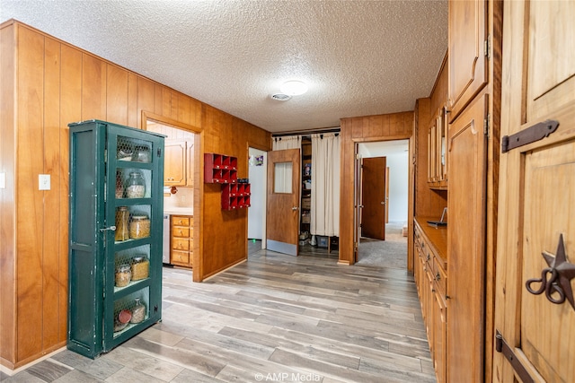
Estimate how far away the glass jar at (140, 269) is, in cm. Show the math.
Edge pixels: (140, 256), (140, 280)
Actual size ≈ 21.8 cm
Apparent size = 280 − 256 = 24 px
Focal length ≈ 270 px
Depth = focal length × actual size ÷ apparent size = 270 × 21.8 ÷ 24 = 245.2 cm
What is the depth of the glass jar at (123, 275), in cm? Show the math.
Edge pixels: (123, 263), (123, 287)
Actual size ≈ 19.5 cm
Apparent size = 287 − 263 = 24 px
Depth = focal length × actual size ÷ apparent size = 270 × 19.5 ÷ 24 = 219.4 cm
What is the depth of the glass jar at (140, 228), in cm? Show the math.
Edge pixels: (139, 215), (139, 239)
Actual size ≈ 21.2 cm
Apparent size = 239 − 215 = 24 px
Depth = focal length × actual size ÷ apparent size = 270 × 21.2 ÷ 24 = 238.5 cm
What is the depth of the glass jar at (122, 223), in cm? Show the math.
Edge pixels: (122, 206), (121, 241)
Actual size ≈ 29.2 cm
Apparent size = √((122 − 121)² + (241 − 206)²) = 35 px
Depth = focal length × actual size ÷ apparent size = 270 × 29.2 ÷ 35 = 225.3 cm
